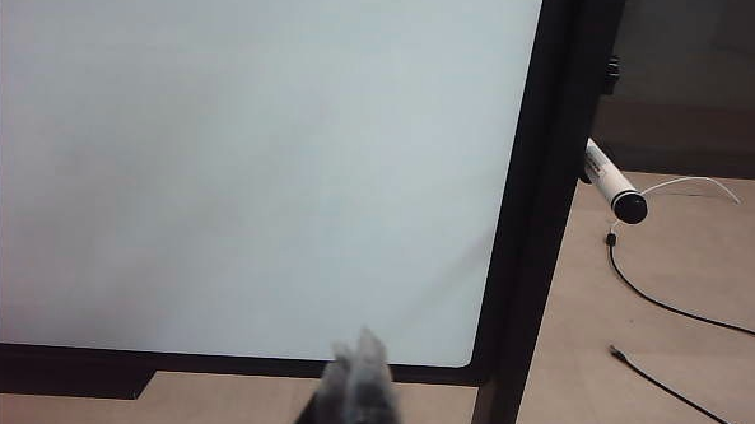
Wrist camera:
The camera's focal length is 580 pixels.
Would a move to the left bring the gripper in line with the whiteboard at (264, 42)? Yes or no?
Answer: yes
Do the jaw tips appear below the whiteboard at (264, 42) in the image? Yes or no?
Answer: yes
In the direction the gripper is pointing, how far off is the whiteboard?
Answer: 21.3cm
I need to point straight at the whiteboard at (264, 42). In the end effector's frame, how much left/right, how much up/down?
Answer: 6.8cm to the left, 2.8cm down
